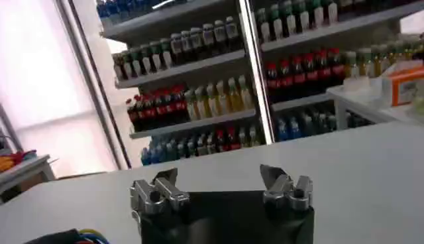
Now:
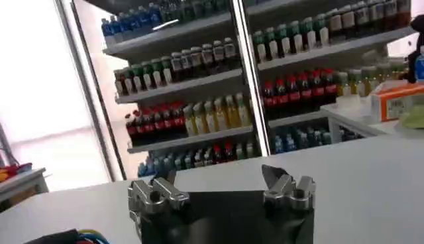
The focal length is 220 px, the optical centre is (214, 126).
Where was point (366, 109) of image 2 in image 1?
[376, 91]
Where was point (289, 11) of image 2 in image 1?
out of view
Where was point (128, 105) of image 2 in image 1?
[129, 89]
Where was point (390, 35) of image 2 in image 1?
[404, 10]
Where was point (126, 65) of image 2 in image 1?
[125, 48]
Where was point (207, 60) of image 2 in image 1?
[208, 42]
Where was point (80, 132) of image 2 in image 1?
[82, 117]
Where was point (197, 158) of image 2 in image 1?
[199, 142]
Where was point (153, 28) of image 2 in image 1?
[151, 8]
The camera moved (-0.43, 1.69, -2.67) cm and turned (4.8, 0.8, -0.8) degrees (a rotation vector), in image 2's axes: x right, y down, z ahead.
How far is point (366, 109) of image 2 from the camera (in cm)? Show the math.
Same point in image 1: (376, 91)
Lens distortion: small
Corrected for the turn = (376, 91) rotated by (-4.8, -0.8, 0.8) degrees = (370, 112)
Parallax in x = 370 - 366 = 4 px, too small to triangulate
Estimated depth ≈ 89.2 cm
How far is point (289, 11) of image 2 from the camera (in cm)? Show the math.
Same point in image 1: out of view, so can't triangulate
Estimated depth ≈ 139.7 cm
